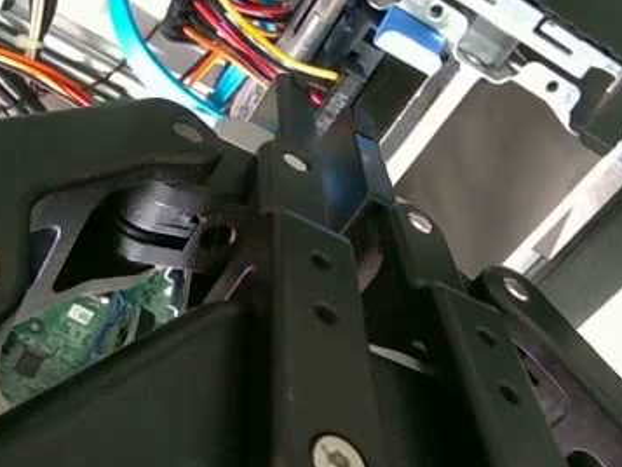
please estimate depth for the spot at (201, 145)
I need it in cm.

11.1 cm

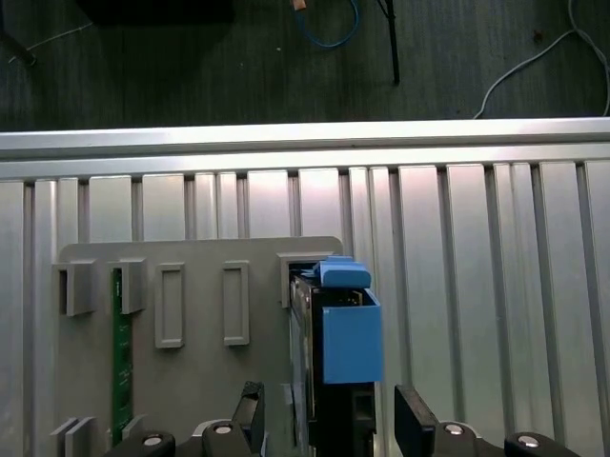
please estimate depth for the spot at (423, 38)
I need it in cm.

119.1 cm

